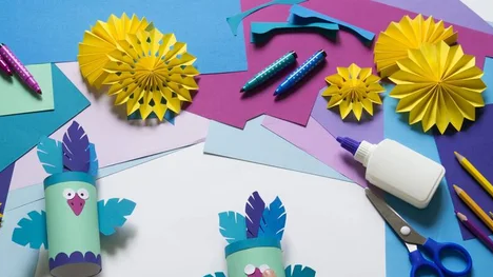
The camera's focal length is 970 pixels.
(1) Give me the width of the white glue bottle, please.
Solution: 4.6 centimeters
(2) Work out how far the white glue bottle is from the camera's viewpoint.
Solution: 91.7 centimeters
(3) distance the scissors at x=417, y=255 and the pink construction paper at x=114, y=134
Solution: 31.8 centimeters
